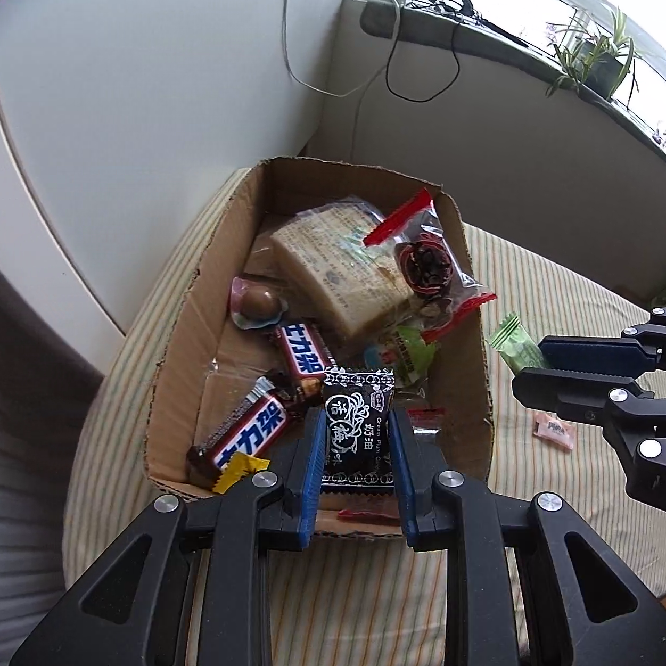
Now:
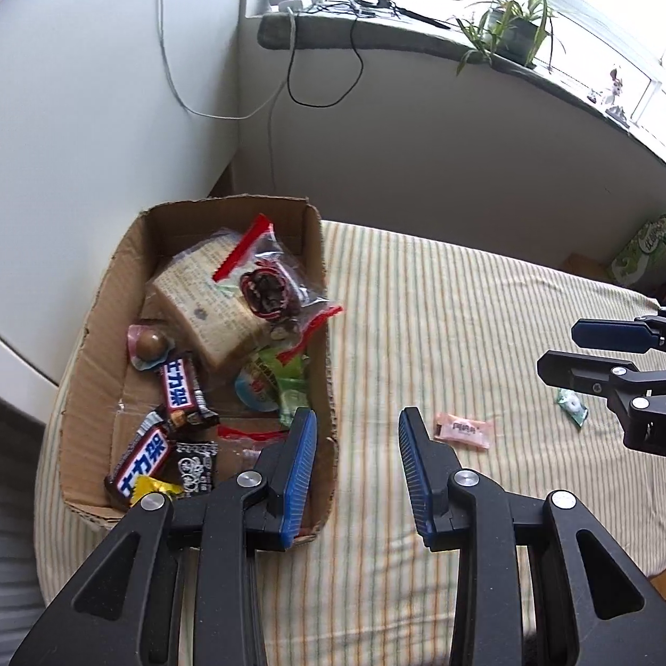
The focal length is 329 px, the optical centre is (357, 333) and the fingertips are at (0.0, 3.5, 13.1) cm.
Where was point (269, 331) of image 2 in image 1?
[419, 307]
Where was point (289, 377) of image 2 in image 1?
[423, 357]
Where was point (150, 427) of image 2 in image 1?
[263, 393]
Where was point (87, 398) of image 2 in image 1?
[188, 351]
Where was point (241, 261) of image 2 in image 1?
[397, 230]
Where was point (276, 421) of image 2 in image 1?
[409, 401]
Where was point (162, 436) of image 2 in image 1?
[280, 405]
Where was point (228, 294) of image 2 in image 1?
[368, 262]
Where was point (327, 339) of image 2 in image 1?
[480, 324]
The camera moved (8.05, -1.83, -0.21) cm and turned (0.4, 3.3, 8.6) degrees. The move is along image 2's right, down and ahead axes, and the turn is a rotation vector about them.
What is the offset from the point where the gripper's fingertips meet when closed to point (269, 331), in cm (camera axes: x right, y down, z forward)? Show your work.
In image 1: (419, 307)
Lens distortion: small
With the camera's turn undone = (419, 307) rotated by (-0.4, -3.3, -8.6) degrees = (395, 302)
Shift in x = 395 - 269 = 126 px
Pixels from centre = 395 - 357 = 38 px
Depth = (focal length * move right - pixels from centre * move ahead) / shift = (329 * 8.05 - 38 * (-0.21)) / 126 = (2648.45 - (-7.98)) / 126 = 2656.43 / 126 = 21.1 cm
Right of the camera: about -5.8 cm
Down from the camera: about -0.1 cm
From the fingertips = (right, down, depth) - fingertips = (-5.8, -0.1, 21.1) - (0.0, 3.5, 13.1) = (-5.8, -3.6, 8.0) cm
Would closing now pinch that exact spot? no
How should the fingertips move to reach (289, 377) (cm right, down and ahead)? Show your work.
In image 1: (423, 357)
Lens distortion: small
With the camera's turn undone = (423, 357) rotated by (-0.4, -3.3, -8.6) degrees = (407, 350)
Shift in x = 407 - 289 = 118 px
Pixels from centre = 407 - 357 = 50 px
Depth = (focal length * move right - pixels from centre * move ahead) / shift = (329 * 8.05 - 50 * (-0.21)) / 118 = (2648.45 - (-10.5)) / 118 = 2658.95 / 118 = 22.5 cm
Right of the camera: about -4.8 cm
Down from the camera: about 3.1 cm
From the fingertips = (right, down, depth) - fingertips = (-4.8, 3.1, 22.5) - (0.0, 3.5, 13.1) = (-4.8, -0.4, 9.4) cm
Would closing now pinch that exact spot? no
